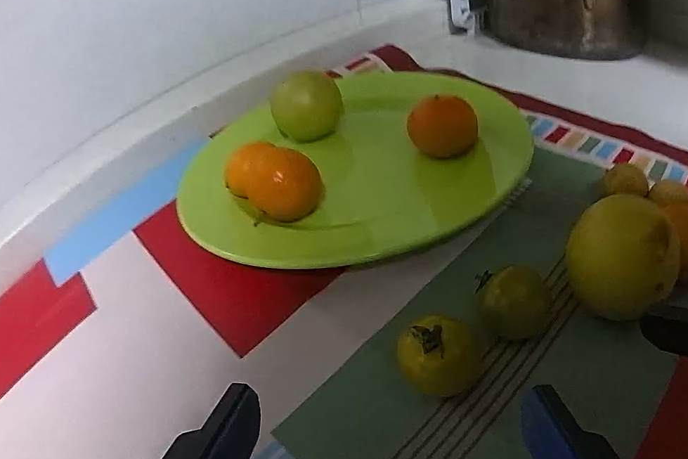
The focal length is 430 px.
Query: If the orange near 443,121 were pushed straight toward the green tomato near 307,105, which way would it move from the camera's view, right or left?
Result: Left
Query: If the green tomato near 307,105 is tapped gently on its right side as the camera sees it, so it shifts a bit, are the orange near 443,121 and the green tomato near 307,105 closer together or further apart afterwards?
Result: Further apart
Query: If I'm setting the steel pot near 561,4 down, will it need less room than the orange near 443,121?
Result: No
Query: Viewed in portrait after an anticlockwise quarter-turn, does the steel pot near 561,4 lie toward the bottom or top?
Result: Top
